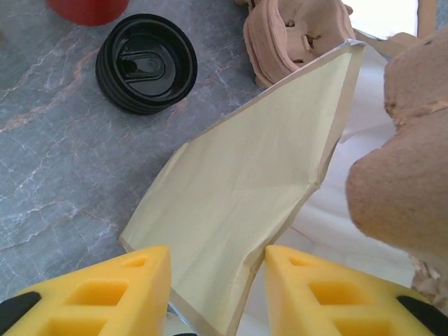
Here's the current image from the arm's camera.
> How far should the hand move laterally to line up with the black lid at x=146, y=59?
left by 7.0 cm
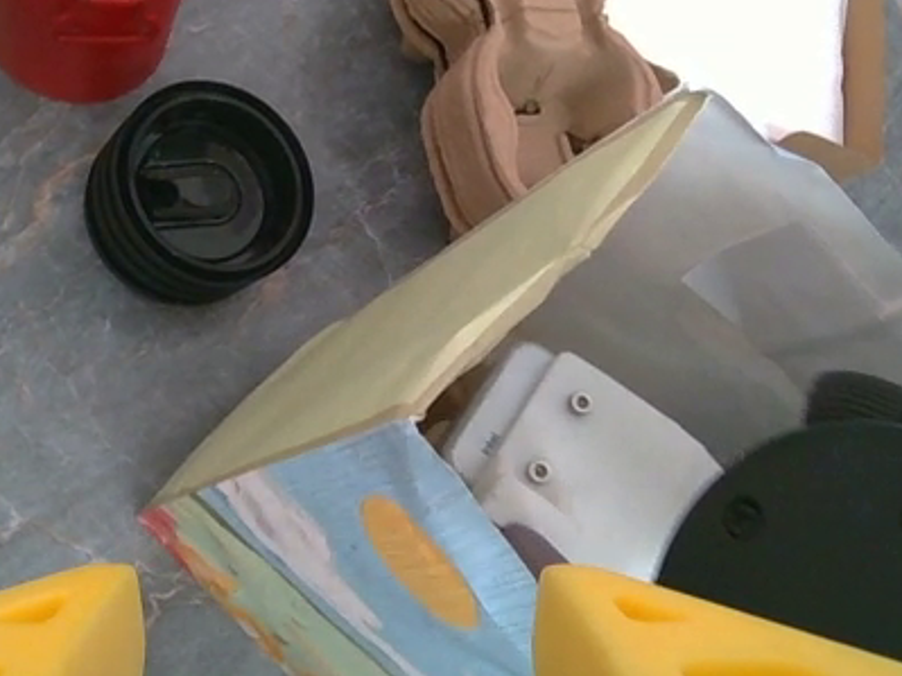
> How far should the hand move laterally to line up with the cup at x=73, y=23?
left by 10.7 cm
